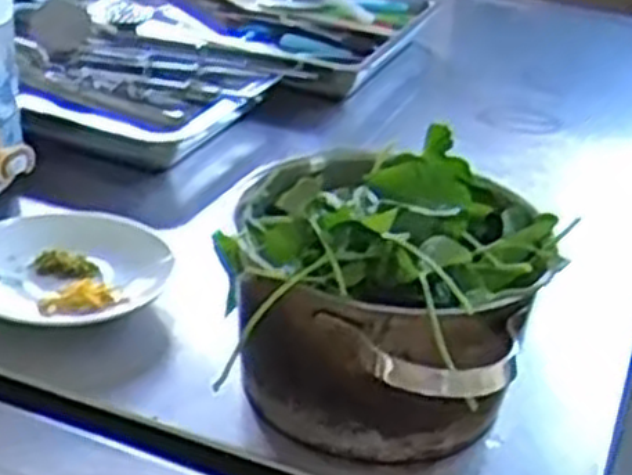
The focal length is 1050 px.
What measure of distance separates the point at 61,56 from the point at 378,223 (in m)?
0.56

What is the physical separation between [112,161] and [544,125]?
48.2cm

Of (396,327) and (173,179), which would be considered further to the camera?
(173,179)

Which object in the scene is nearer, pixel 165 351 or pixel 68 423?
pixel 68 423

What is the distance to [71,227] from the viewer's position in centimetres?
79.0

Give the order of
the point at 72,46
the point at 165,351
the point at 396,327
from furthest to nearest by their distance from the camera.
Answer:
1. the point at 72,46
2. the point at 165,351
3. the point at 396,327

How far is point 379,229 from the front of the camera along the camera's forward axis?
1.898 ft

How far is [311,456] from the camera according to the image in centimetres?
63.1

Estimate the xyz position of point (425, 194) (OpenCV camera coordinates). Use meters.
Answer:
(0.067, -0.026, 0.645)

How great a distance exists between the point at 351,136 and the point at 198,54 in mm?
191

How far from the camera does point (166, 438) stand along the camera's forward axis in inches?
24.76

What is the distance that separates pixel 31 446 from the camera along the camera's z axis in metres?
0.61

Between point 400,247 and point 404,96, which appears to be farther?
point 404,96

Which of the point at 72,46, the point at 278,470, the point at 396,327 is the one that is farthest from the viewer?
the point at 72,46

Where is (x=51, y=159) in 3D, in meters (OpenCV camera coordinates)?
(-0.243, -0.071, 0.965)

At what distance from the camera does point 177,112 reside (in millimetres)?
997

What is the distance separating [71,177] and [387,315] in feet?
1.63

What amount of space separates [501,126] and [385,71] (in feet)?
0.58

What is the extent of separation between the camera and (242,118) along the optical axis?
40.12 inches

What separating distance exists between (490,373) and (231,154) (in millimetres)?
532

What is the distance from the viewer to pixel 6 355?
0.69m

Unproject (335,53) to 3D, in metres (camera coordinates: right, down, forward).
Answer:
(0.021, -0.200, 1.141)

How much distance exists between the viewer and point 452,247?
574 millimetres
